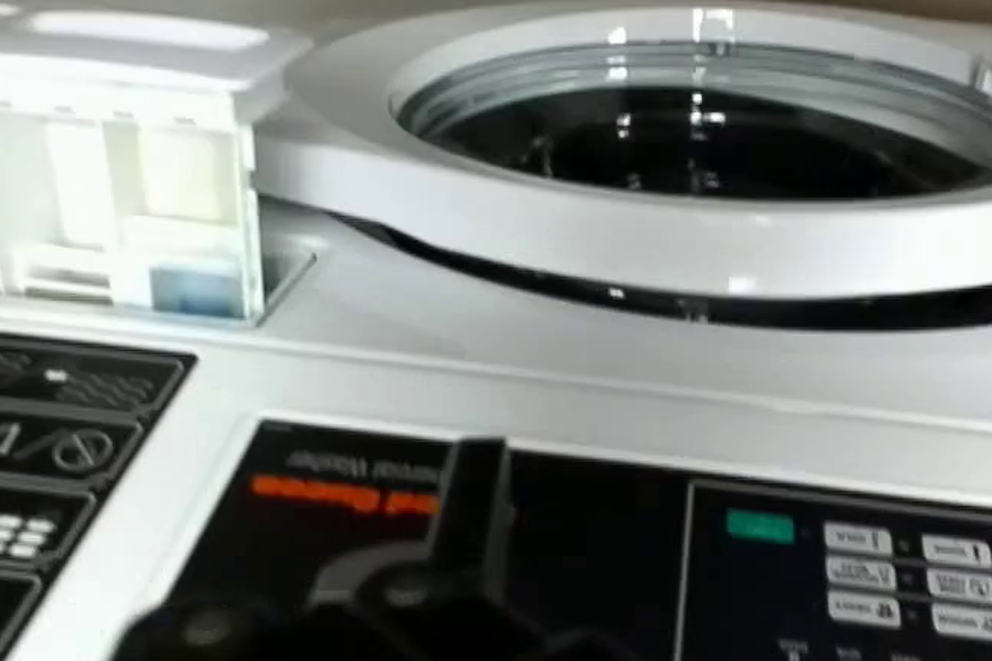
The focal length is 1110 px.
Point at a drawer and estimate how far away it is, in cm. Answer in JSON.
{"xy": [116, 184], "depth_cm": 47.8}
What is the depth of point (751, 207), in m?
0.502
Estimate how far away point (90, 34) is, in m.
0.479
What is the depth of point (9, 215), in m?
0.490
